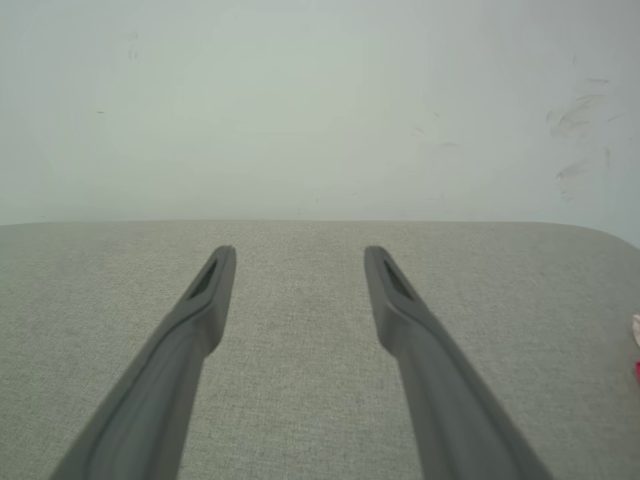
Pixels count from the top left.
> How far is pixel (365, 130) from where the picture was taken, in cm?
57.7 cm.
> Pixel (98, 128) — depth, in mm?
615 mm.
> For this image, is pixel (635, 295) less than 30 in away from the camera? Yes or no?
Yes.
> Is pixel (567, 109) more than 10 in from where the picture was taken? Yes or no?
Yes.
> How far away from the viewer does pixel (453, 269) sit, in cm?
35.9 cm.
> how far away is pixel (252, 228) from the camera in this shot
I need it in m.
0.471 m.
